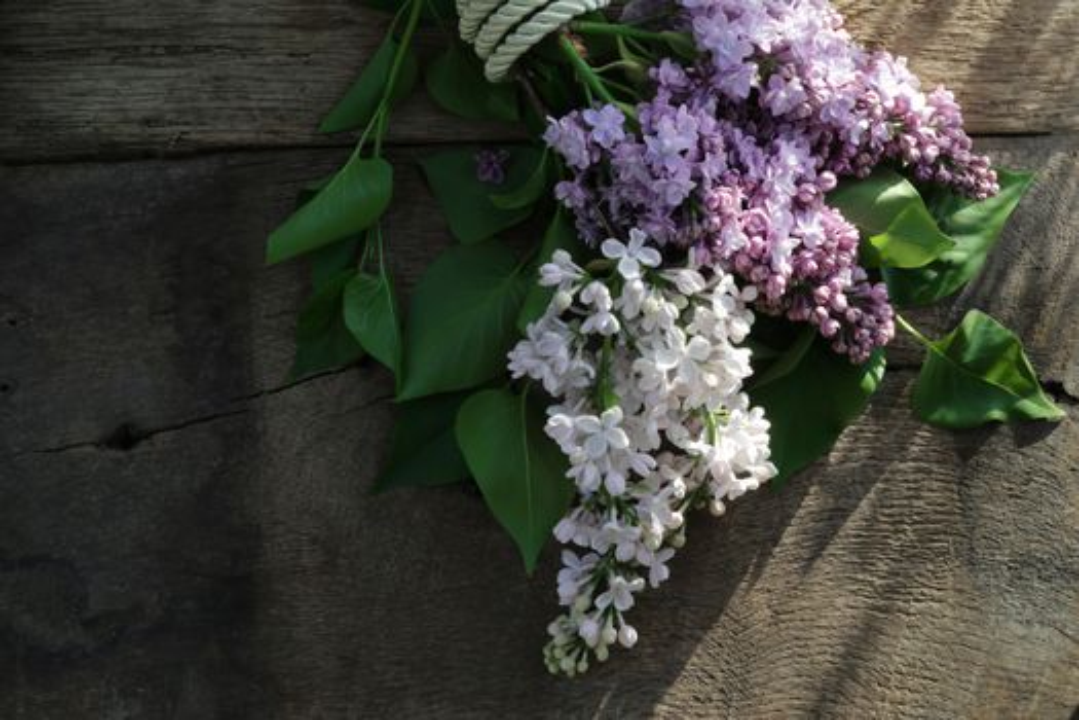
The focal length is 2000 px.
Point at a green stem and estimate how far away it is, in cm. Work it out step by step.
Location: (613, 29)
Opposite edges: (570, 25), (664, 36)
Size in the image = √((664 − 570)² + (36 − 25)²) = 95 px
True size ≈ 3.3 cm
Distance = focal length × true size ÷ size in the image = 2000 × 3.3 ÷ 95 = 69.5 cm
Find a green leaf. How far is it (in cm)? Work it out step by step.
Location: (514, 468)
Opposite edges: (484, 391), (545, 544)
Size in the image = √((545 − 484)² + (544 − 391)²) = 165 px
True size ≈ 5.6 cm
Distance = focal length × true size ÷ size in the image = 2000 × 5.6 ÷ 165 = 67.9 cm
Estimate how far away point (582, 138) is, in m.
0.664
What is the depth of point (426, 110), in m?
0.722
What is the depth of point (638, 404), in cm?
66.3
